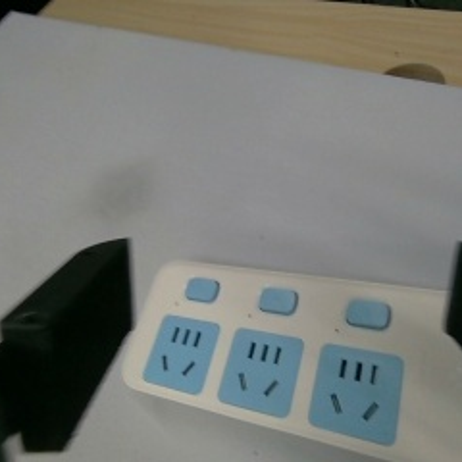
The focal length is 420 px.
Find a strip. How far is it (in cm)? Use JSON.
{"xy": [303, 362], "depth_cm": 18.1}
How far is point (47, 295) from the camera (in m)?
0.073
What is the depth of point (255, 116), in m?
0.306
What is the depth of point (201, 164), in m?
0.302
